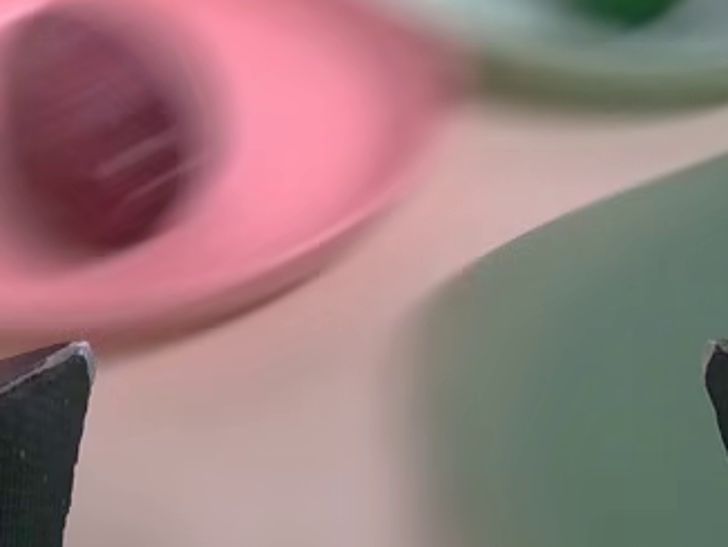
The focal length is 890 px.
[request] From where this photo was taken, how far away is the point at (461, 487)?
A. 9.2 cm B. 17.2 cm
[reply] B
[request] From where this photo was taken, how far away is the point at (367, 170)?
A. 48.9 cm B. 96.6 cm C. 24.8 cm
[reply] C
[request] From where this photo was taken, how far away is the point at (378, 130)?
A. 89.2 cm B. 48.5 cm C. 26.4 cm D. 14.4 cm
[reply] C
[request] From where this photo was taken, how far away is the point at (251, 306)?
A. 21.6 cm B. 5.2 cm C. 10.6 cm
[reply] A
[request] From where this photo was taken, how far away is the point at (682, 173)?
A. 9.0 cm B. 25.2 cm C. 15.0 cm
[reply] B
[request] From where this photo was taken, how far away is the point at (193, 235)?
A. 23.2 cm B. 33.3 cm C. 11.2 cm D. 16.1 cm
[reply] A
